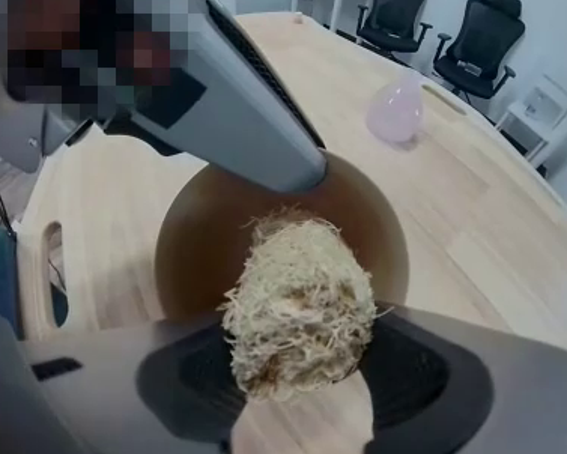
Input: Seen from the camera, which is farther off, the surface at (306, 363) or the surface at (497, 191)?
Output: the surface at (497, 191)
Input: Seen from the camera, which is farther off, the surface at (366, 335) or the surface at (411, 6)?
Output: the surface at (411, 6)
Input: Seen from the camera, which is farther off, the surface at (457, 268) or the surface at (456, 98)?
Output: the surface at (456, 98)
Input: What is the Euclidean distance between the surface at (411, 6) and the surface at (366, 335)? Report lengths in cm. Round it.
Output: 257 cm
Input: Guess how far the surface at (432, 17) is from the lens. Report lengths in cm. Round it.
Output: 127 cm
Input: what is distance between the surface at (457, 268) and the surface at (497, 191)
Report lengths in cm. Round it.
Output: 16 cm
